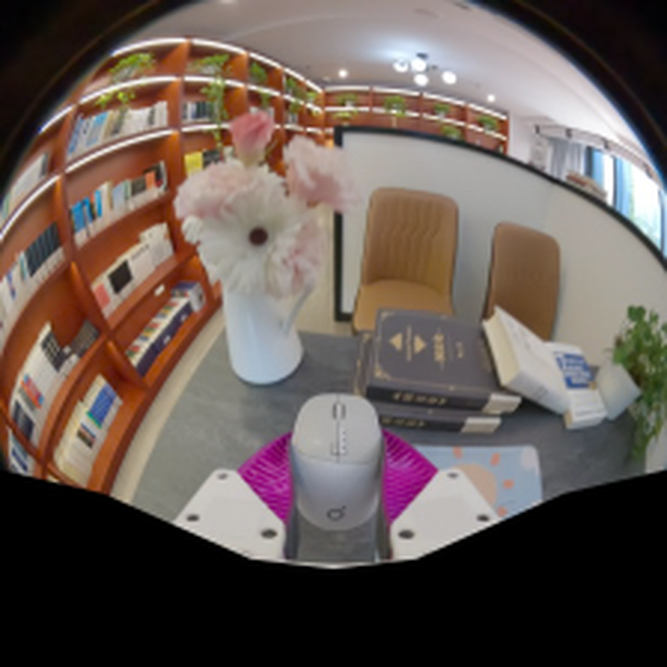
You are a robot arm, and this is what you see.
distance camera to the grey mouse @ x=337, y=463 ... 10.9 centimeters
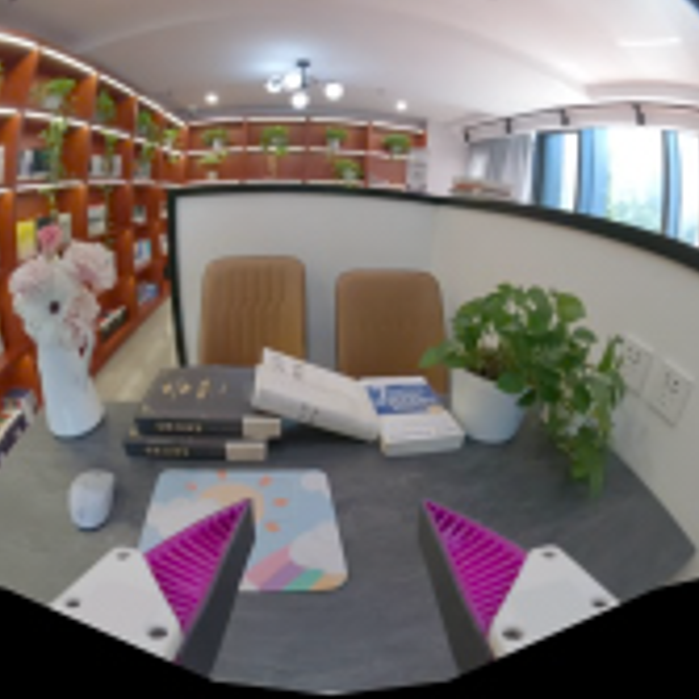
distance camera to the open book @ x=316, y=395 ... 58.0 centimeters
